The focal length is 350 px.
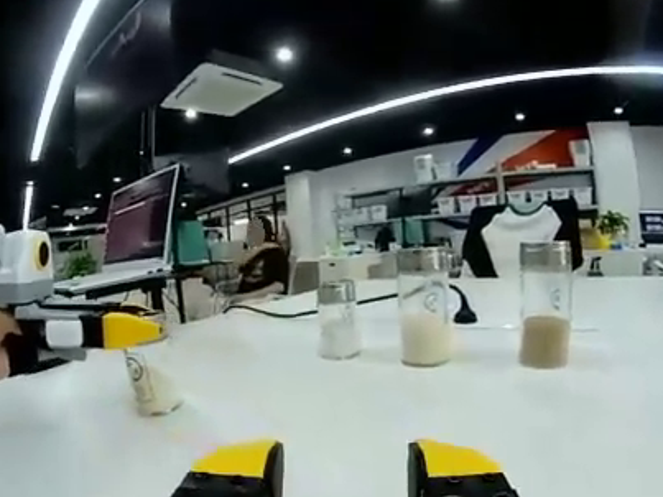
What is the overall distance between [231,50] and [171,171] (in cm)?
276.4

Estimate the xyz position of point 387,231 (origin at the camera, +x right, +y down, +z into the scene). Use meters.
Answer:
(0.886, -0.282, 5.494)

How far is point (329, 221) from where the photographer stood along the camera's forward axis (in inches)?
235.09

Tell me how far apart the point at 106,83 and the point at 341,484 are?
3.452 feet

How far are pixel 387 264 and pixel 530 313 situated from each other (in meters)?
3.949

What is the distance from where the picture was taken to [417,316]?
0.337 meters

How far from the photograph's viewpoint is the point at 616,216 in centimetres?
222.3

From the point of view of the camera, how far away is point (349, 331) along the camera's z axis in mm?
390

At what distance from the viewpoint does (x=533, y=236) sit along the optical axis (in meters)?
1.026

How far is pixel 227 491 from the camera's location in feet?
0.225

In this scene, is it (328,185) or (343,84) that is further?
(328,185)

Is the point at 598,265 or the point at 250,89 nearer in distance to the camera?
the point at 598,265

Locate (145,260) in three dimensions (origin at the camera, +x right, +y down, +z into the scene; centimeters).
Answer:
(-43.5, 1.9, 73.2)

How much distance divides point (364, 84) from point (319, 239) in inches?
109.97

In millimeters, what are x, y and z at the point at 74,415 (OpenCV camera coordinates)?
(-254, 152, 240)

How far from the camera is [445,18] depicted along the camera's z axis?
8.422 feet

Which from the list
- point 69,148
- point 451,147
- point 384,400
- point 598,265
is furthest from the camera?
point 451,147

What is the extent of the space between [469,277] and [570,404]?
1.021 meters

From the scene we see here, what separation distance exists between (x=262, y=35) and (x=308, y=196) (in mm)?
3234

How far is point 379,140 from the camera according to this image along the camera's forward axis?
5613 millimetres

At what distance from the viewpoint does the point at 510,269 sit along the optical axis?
1.055 meters

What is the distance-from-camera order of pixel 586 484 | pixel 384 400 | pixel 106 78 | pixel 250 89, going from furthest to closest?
pixel 250 89 > pixel 106 78 > pixel 384 400 > pixel 586 484

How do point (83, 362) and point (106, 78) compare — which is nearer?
point (83, 362)
